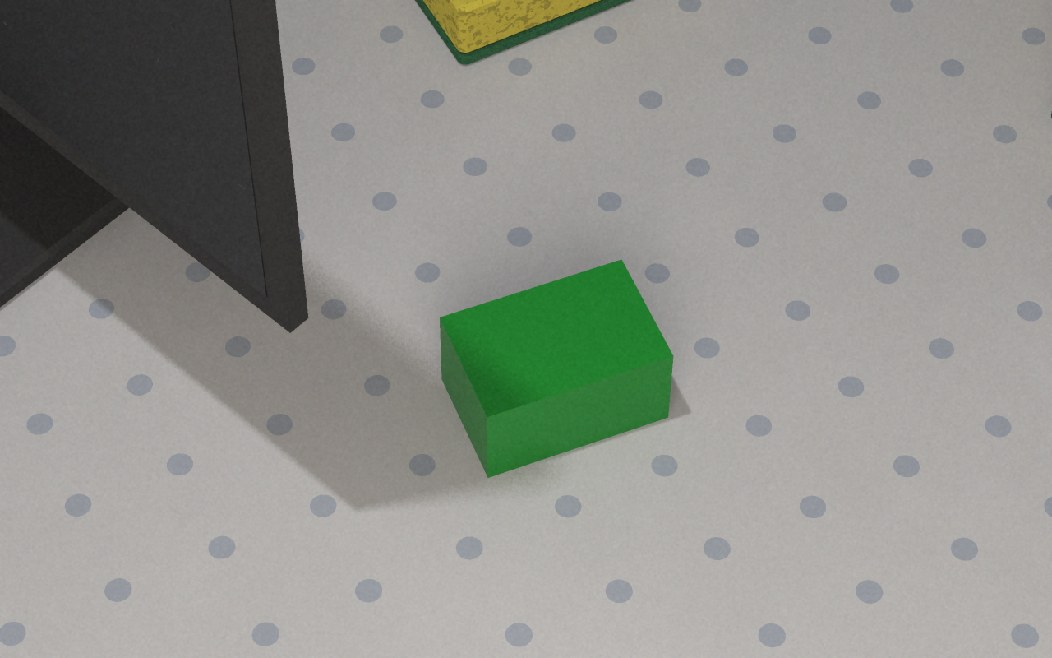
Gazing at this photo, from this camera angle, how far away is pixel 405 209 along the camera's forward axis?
993 mm

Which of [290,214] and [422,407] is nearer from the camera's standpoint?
[290,214]

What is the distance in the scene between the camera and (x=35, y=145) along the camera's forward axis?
99.8cm

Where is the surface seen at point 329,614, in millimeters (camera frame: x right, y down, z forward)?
(-66, 96, 890)

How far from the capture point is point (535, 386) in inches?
35.41

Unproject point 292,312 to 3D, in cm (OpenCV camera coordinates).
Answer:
(-7.2, -0.5, 81.9)

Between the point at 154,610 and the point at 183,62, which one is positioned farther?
the point at 154,610

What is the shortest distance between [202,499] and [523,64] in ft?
0.758

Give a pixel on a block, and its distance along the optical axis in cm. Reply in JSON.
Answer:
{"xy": [555, 368], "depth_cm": 90.4}

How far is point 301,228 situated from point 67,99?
0.169m

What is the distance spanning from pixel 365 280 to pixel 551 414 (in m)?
0.106

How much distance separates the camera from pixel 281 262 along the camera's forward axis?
2.615ft

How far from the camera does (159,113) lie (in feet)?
2.596

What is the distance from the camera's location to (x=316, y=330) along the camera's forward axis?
960 millimetres

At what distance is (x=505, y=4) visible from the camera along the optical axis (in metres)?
1.019

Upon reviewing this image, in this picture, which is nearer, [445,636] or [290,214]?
[290,214]

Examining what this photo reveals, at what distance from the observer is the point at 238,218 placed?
798 millimetres
